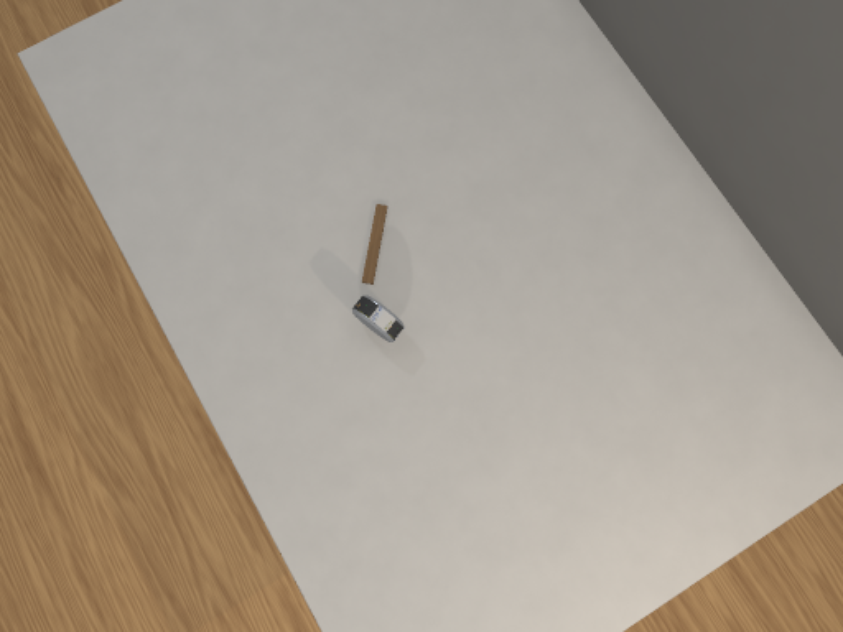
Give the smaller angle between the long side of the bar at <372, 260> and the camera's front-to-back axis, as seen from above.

about 10 deg

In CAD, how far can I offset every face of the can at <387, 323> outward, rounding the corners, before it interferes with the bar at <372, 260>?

about 1.4 inches

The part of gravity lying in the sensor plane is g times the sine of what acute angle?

about 11 deg

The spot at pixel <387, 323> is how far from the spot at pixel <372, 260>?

about 5.7 inches

